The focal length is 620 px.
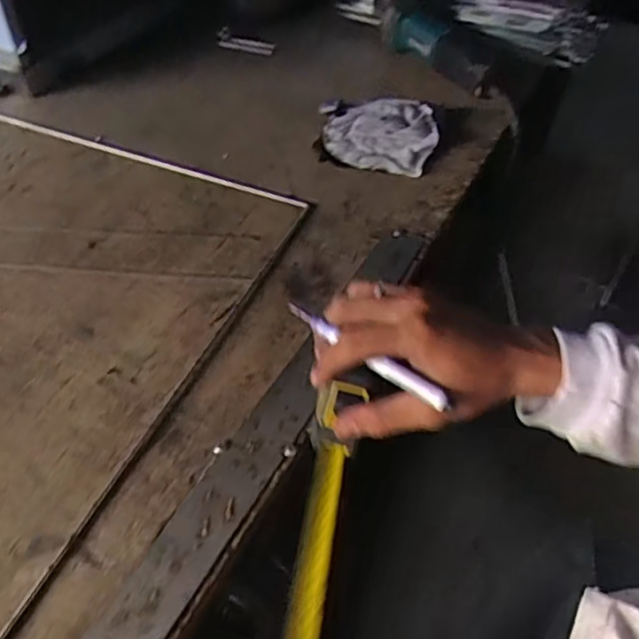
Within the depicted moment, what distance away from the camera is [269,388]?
56.4 centimetres

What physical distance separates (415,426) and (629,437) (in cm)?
15.6

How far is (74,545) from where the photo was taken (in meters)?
0.450

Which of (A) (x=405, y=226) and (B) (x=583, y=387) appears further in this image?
(A) (x=405, y=226)

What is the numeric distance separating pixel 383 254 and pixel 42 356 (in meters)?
0.370

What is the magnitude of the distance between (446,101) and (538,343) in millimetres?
683

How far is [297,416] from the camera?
0.533 meters

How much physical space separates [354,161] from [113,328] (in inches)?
15.46

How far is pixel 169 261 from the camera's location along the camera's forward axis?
66.4 cm

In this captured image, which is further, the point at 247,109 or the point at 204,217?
the point at 247,109

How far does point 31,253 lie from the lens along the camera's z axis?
2.161ft

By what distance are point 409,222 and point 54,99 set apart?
1.913 ft

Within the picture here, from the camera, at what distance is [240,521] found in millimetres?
466

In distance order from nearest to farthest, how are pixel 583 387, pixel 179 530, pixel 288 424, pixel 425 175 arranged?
1. pixel 583 387
2. pixel 179 530
3. pixel 288 424
4. pixel 425 175

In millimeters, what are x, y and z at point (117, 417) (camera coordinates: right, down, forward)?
(-172, 84, 524)

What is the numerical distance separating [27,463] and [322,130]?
1.870 feet

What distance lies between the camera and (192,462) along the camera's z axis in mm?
502

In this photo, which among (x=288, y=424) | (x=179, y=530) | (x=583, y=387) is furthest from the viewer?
(x=288, y=424)

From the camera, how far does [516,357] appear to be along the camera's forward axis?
0.408 meters

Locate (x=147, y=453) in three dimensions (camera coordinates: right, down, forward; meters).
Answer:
(-0.141, 0.110, 0.505)

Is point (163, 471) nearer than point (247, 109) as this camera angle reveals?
Yes

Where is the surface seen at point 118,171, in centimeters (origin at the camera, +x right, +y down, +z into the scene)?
(-25.6, -18.8, 78.5)

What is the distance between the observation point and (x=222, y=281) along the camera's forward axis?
63.9 cm
